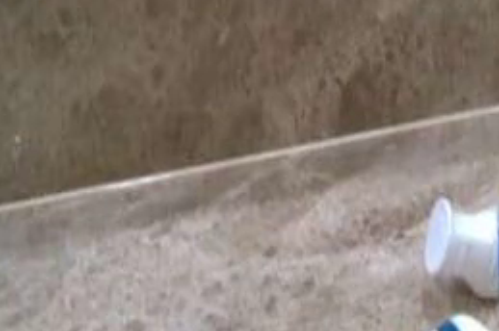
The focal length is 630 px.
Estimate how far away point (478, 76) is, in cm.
42.1
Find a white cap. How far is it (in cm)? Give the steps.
Location: (463, 239)
Edges: (427, 243), (498, 253)
Span in pixels = √((498 - 427)² + (253 - 243)²) = 72 px
Physical span ≈ 3.3 cm
Distance from the camera = focal length · physical span / span in pixels = 630 · 3.3 / 72 = 28.9 cm
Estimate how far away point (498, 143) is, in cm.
39.9
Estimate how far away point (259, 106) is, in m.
0.44
